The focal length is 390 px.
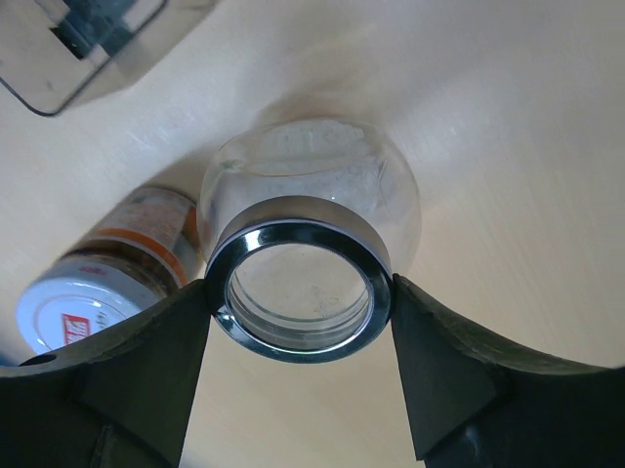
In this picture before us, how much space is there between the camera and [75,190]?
0.770 feet

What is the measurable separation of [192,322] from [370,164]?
0.13m

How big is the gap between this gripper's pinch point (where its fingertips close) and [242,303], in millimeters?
23

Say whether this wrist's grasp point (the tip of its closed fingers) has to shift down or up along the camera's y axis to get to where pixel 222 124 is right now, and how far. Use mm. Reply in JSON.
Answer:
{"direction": "up", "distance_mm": 82}

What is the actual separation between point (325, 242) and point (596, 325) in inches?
10.19

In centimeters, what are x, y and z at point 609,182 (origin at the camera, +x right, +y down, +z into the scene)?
(17.3, -3.2, 22.4)

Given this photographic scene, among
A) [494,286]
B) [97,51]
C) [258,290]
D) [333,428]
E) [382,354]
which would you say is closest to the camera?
[258,290]

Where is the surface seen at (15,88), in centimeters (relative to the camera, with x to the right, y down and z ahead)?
(-16.2, -8.0, 20.6)

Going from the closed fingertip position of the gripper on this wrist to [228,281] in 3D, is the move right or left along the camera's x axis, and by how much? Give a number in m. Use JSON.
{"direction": "left", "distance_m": 0.025}

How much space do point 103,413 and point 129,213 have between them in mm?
144

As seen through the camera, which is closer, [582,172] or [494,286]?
[582,172]

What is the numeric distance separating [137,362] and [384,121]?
0.17m

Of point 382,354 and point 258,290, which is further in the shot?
point 382,354

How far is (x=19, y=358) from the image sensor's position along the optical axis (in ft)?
1.01

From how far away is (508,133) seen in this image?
0.693 ft

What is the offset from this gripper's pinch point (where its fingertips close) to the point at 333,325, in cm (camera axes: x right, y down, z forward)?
(1.3, 1.5, 0.0)

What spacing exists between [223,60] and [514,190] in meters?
0.18

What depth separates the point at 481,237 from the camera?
0.800ft

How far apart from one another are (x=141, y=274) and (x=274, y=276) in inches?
2.44

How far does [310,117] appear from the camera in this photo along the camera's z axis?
0.21 m

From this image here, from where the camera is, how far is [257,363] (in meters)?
0.30

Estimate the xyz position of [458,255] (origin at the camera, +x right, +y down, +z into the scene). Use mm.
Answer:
(94, 12, 251)

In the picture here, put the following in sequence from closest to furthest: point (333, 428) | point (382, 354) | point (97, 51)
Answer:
point (97, 51) → point (382, 354) → point (333, 428)

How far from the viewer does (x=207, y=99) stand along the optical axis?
0.21 metres

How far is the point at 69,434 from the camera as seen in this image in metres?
0.07

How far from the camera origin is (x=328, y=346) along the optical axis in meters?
0.15

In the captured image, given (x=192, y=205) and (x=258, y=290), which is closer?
(x=258, y=290)
